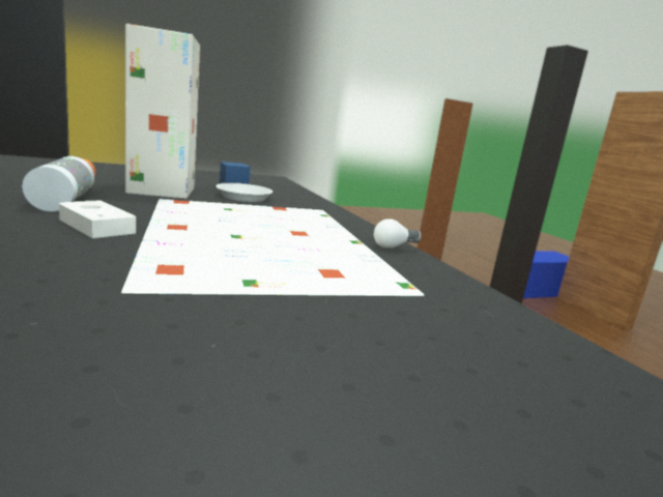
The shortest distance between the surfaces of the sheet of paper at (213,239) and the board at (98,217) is 0.8 cm.
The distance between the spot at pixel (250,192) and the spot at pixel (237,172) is 4.1 cm.
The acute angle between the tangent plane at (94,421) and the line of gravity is 90 deg.
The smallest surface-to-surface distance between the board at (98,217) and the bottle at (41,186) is 2.3 cm.
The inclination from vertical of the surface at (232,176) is 0 deg.
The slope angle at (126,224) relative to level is 90 deg.
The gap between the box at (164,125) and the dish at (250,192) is 3.3 cm.
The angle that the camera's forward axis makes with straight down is 74 deg.
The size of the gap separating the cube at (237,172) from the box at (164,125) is 4.6 cm.
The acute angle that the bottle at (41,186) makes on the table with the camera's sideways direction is 74 deg.
